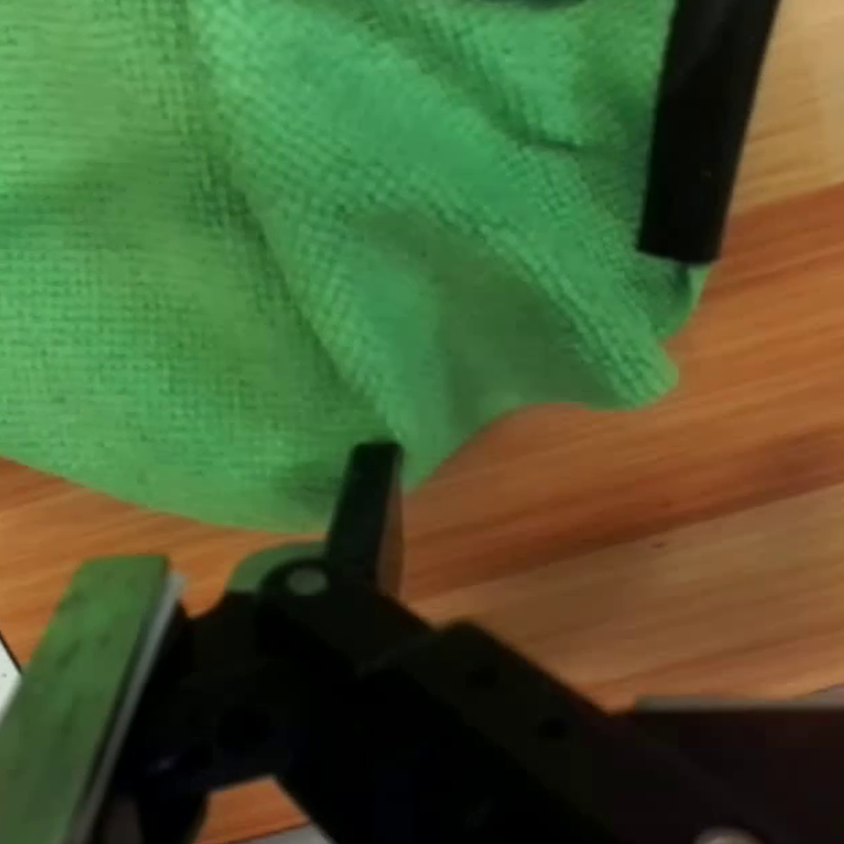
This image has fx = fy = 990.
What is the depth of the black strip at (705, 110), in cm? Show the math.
Physical size ≈ 1.5 cm
Opposite edges: (658, 99), (749, 122)
Size in the image = √((749 - 658)² + (122 - 99)²) = 94 px
Distance from the camera = focal length · physical size / size in the image = 990 · 1.5 / 94 = 15.8 cm
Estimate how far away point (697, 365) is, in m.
0.192
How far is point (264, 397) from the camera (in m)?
0.176
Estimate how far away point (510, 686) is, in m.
0.089
